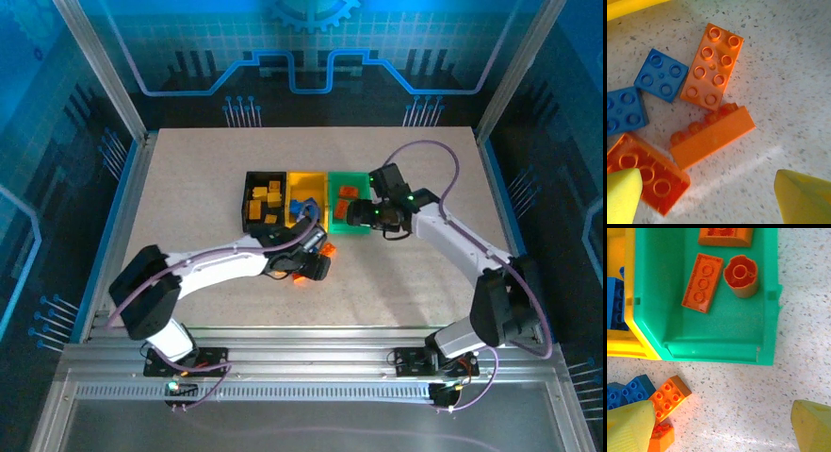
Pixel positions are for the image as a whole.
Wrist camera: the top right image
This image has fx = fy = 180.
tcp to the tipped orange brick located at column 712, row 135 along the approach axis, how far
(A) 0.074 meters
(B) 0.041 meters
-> B
